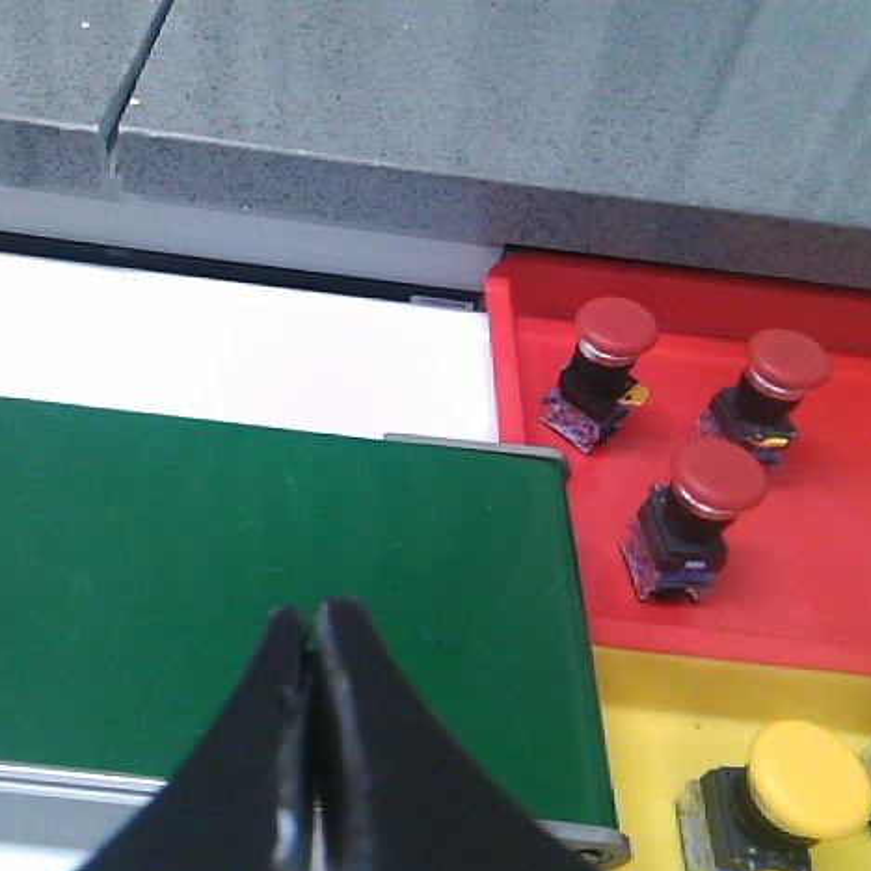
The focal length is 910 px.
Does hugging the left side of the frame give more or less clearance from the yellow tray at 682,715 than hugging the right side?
More
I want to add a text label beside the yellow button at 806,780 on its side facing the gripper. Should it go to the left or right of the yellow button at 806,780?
Left
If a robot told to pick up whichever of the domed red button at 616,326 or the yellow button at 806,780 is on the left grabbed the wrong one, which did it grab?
The yellow button
